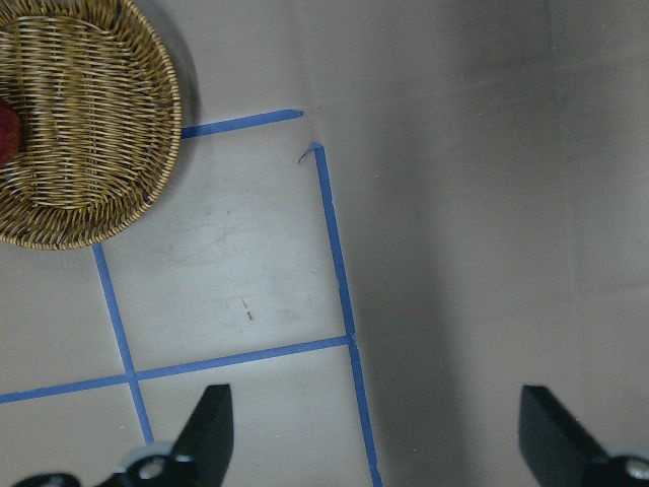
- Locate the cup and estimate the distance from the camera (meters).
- Cup not visible
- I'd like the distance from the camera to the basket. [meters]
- About 0.45 metres
